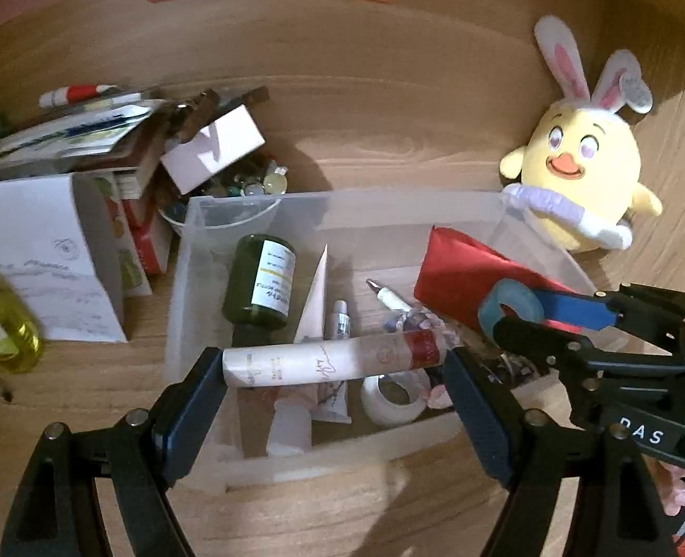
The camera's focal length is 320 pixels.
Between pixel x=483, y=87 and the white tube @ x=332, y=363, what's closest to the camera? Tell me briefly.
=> It's the white tube @ x=332, y=363.
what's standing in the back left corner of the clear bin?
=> it's a dark green bottle with a white label.
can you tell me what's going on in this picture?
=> a black gripper is holding a white and red tube over a clear plastic bin of small items on a wooden surface, with a plush toy and some clutter around it.
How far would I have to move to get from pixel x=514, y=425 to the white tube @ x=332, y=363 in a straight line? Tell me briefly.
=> It's about 6.4 centimetres.
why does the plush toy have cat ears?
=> they're bunny ears, not cat ears
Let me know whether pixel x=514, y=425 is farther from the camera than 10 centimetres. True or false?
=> false
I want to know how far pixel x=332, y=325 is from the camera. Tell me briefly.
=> It's 20.6 centimetres away.
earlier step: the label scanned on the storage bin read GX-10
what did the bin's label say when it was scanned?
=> it said GX-10
